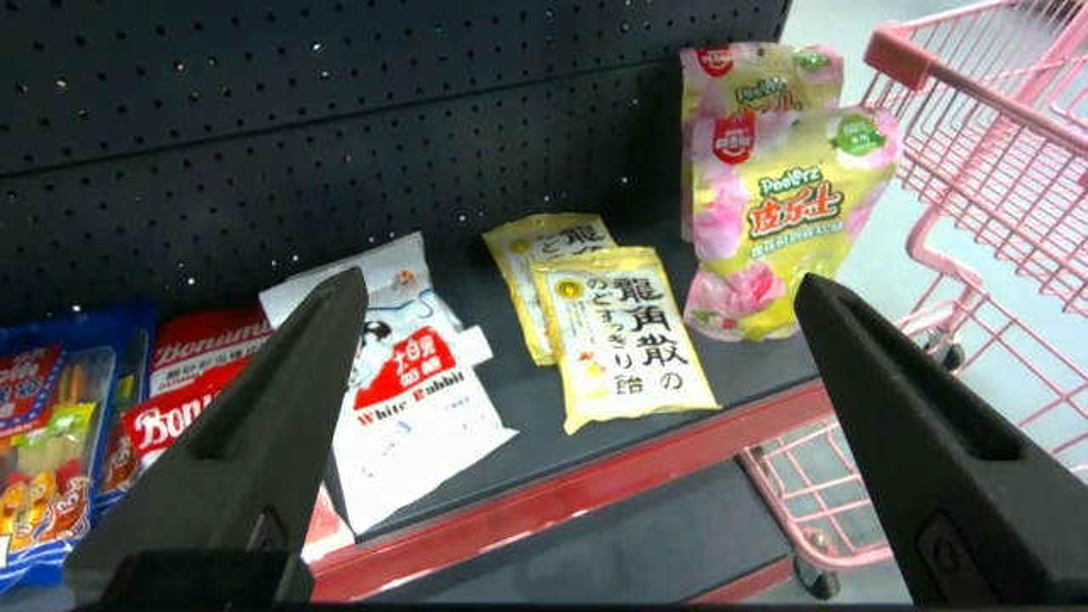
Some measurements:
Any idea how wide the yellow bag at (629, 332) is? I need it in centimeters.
I'd estimate 11.9 cm.
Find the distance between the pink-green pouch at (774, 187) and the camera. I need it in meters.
The camera is 0.437 m from the pink-green pouch at (774, 187).
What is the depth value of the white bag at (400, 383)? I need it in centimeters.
I'd estimate 43.6 cm.
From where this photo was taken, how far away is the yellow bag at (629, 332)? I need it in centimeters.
Estimated at 49.4 cm.
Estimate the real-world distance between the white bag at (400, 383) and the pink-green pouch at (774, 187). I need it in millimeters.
About 331 mm, straight-line.
